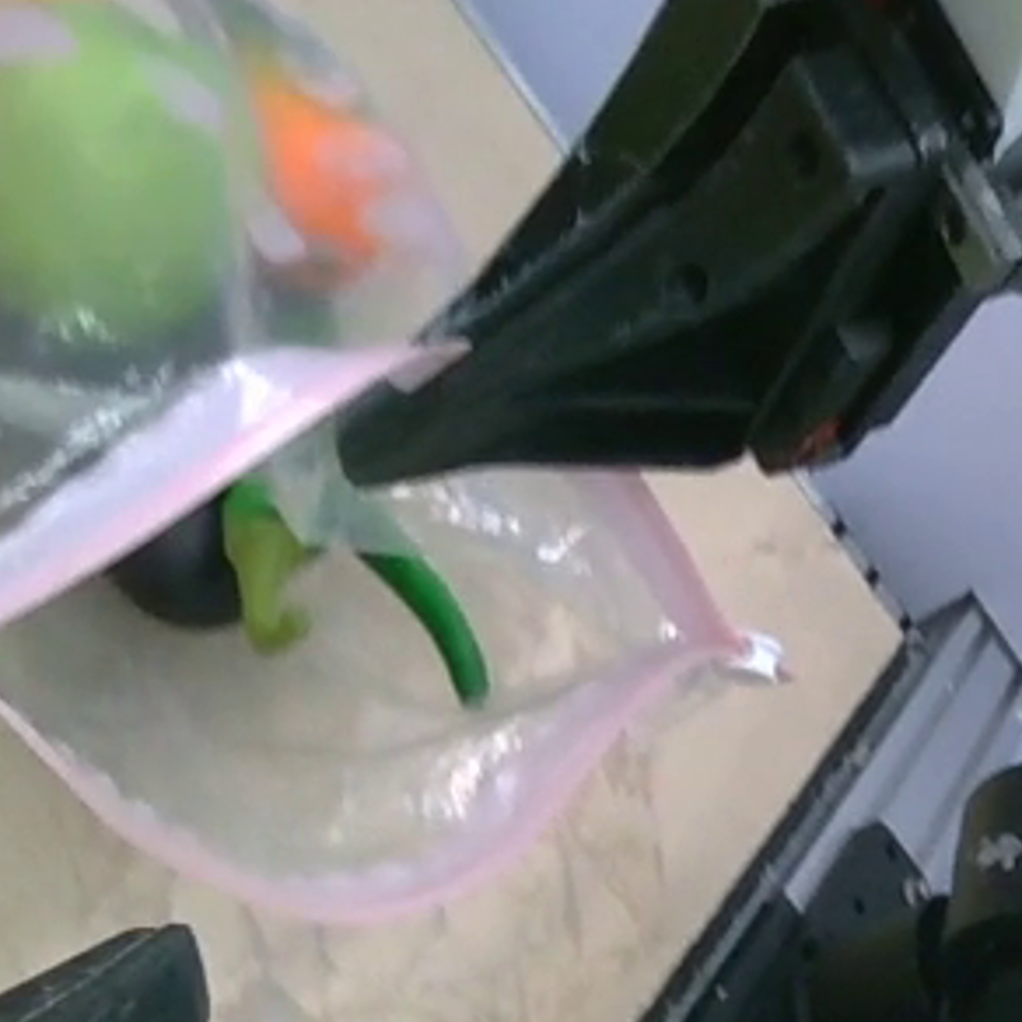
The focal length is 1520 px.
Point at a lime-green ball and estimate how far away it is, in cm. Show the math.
Location: (82, 131)
Edge pixels: (19, 312), (158, 34)
Size in the image = √((158 − 19)² + (312 − 34)²) = 311 px
Real size ≈ 7.0 cm
Distance = focal length × real size / size in the image = 1520 × 7.0 / 311 = 34.2 cm
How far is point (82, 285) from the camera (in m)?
0.339
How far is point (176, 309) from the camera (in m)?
0.342
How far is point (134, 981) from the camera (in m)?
0.130
